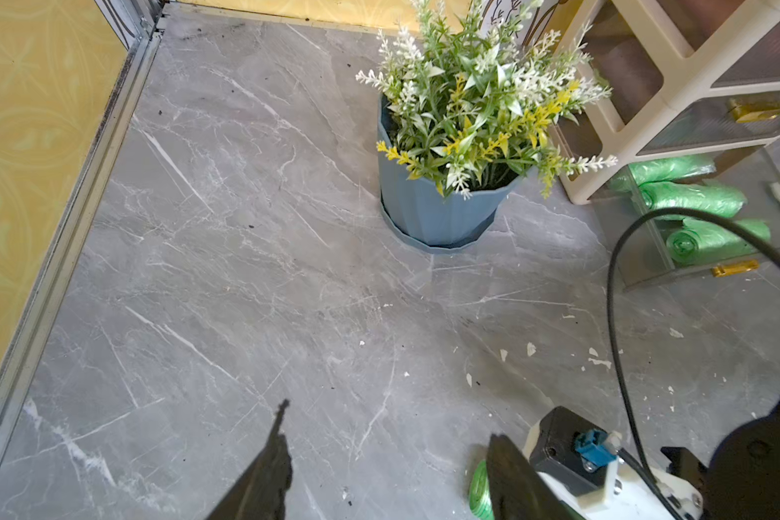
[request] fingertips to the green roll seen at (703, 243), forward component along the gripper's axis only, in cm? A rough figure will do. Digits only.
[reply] 26
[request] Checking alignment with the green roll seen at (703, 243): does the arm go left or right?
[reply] right
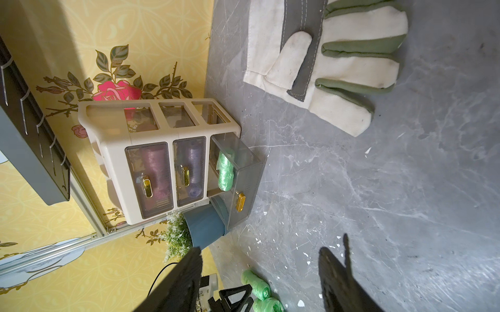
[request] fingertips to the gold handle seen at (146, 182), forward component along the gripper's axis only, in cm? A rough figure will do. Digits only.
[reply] 22
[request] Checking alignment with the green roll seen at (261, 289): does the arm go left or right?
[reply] right
